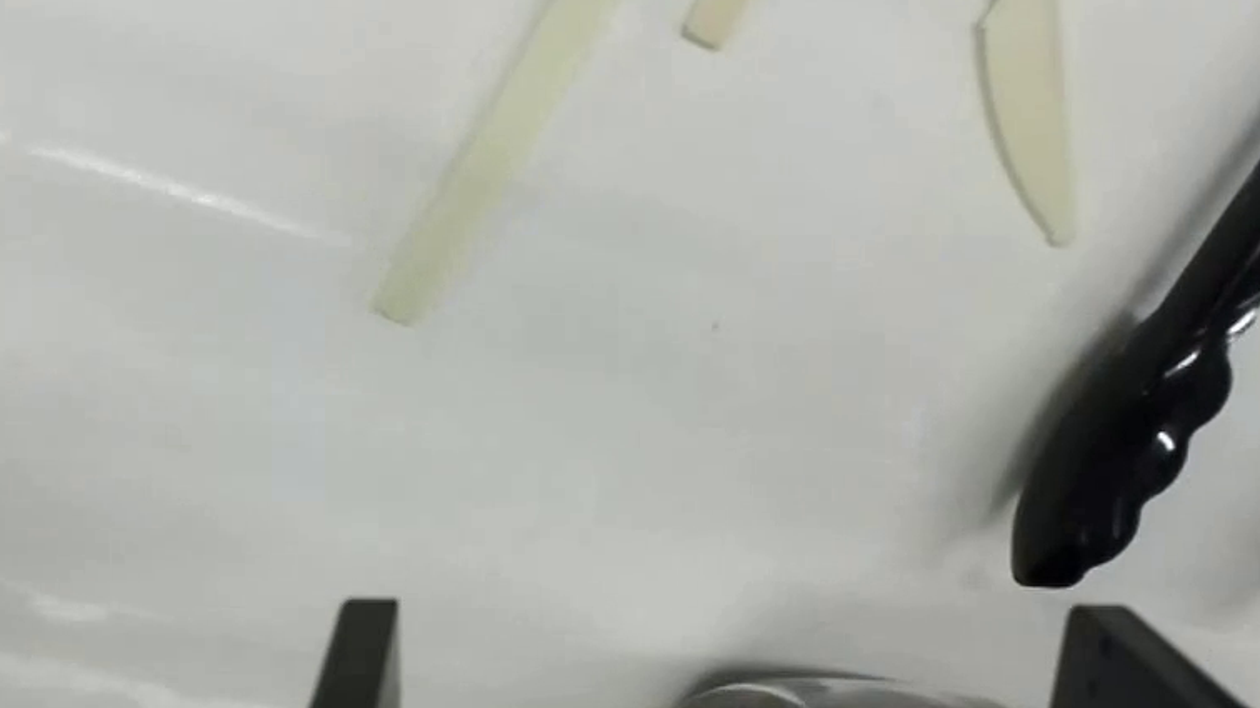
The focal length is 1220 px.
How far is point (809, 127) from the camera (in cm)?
27.4
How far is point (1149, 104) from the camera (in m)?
0.280
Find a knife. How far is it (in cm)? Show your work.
Location: (1030, 109)
Edges: (981, 84), (1065, 77)
Apparent size = √((1065 - 981)² + (84 - 77)²) = 84 px
True size ≈ 1.9 cm
Distance from the camera = focal length × true size / apparent size = 1220 × 1.9 / 84 = 27.6 cm
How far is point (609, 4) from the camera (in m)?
0.255
